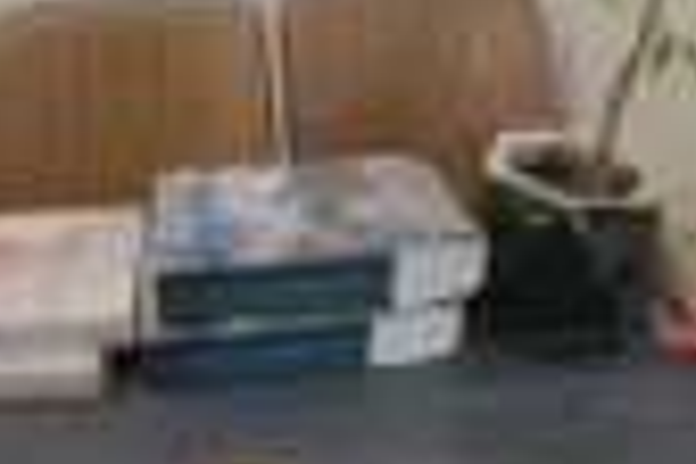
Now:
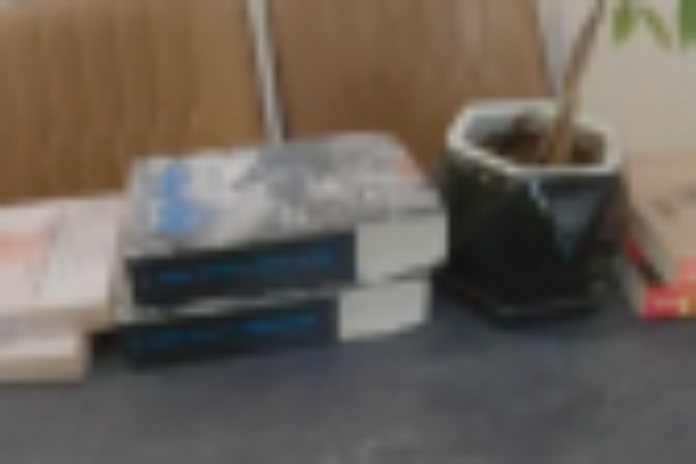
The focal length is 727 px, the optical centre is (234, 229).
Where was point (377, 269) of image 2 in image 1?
[414, 294]
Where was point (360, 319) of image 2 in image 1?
[392, 344]
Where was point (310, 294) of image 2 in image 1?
[344, 318]
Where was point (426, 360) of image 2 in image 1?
[459, 389]
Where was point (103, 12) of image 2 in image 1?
[115, 20]
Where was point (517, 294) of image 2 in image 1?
[550, 324]
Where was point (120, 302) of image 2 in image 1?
[144, 318]
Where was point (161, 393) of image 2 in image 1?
[184, 416]
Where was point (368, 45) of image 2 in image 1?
[380, 69]
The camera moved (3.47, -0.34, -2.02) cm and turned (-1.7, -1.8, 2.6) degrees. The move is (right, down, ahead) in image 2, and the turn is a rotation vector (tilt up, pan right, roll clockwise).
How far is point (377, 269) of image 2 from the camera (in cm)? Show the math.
Match in image 1: (414, 294)
Lens distortion: small
With the camera's turn undone = (414, 294) rotated by (1.7, 1.8, -2.6) degrees = (440, 264)
Disparity in x = 440 - 377 = 63 px
Pixels from centre = 440 - 234 = 206 px
Depth = (focal length · move right - pixels from centre · move ahead) / disparity = (727 · 3.47 - 206 · (-2.02)) / 63 = (2522.69 - (-416.12)) / 63 = 2938.81 / 63 = 46.6 cm
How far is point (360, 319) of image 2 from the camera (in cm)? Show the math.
Match in image 1: (392, 344)
Lens distortion: small
With the camera's turn undone = (392, 344) rotated by (1.7, 1.8, -2.6) degrees = (420, 315)
Disparity in x = 420 - 360 = 60 px
Pixels from centre = 420 - 234 = 186 px
Depth = (focal length · move right - pixels from centre · move ahead) / disparity = (727 · 3.47 - 186 · (-2.02)) / 60 = (2522.69 - (-375.72)) / 60 = 2898.41 / 60 = 48.3 cm
